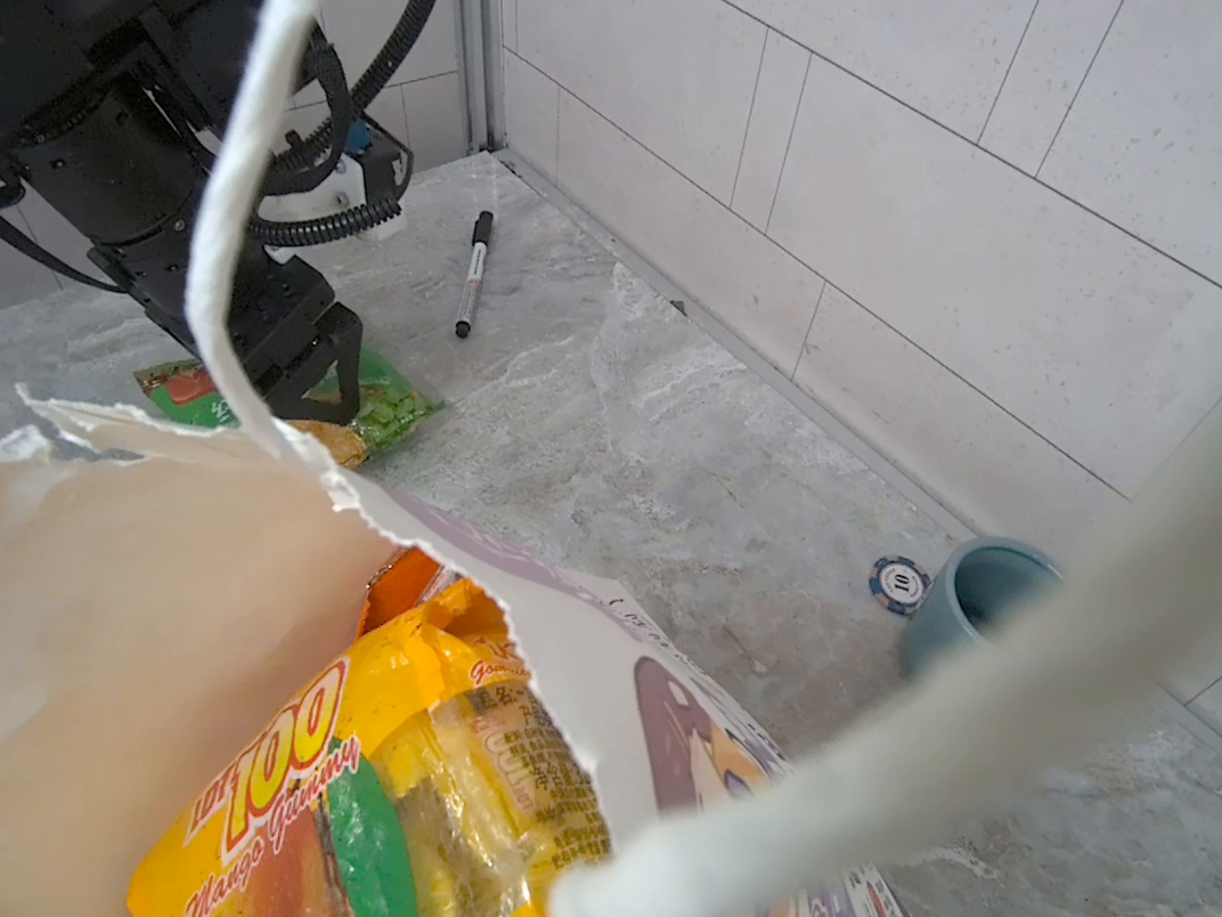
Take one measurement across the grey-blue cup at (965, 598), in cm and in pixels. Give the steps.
Actual span ≈ 9.0 cm
Edge pixels: (898, 648), (1034, 547)
Span in pixels = sqrt((1034 - 898)^2 + (648 - 547)^2) = 169 px
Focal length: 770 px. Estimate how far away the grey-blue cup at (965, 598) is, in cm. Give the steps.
Distance = focal length * actual span / span in pixels = 770 * 9.0 / 169 = 41.0 cm
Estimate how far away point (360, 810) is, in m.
0.198
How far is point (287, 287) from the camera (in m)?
0.402
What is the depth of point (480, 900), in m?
0.173
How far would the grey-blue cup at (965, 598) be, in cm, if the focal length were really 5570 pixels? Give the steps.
Distance = focal length * actual span / span in pixels = 5570 * 9.0 / 169 = 296.6 cm
